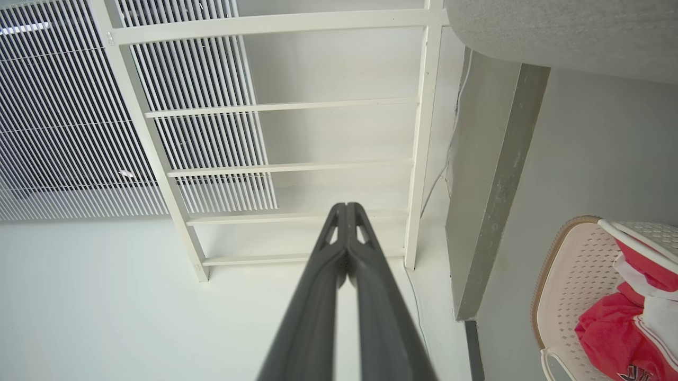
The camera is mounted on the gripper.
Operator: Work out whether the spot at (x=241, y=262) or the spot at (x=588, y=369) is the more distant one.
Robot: The spot at (x=241, y=262)
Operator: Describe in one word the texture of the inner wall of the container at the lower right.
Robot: perforated
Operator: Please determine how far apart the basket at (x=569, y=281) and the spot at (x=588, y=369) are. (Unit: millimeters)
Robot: 142 mm
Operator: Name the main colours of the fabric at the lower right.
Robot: red and white
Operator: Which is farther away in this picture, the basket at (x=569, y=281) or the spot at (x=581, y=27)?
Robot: The basket at (x=569, y=281)
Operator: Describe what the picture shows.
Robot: A sideways view of a room shows a dark gripper in front of a white frame with crossbars, a slatted ceiling at the upper left, and a pale basket holding red and white fabric at the lower right.
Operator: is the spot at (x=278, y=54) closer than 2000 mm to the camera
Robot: Yep
